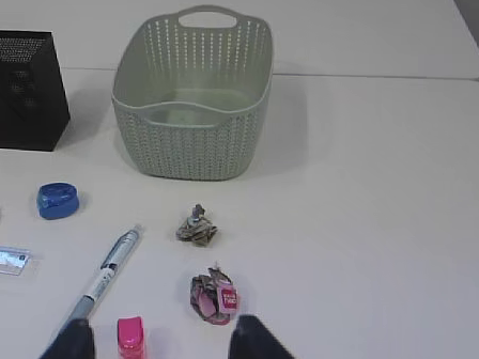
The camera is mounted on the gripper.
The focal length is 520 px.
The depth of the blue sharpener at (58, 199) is 51 centimetres.
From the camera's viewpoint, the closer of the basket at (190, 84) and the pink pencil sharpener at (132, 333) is the pink pencil sharpener.
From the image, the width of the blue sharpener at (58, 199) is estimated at 4 centimetres.
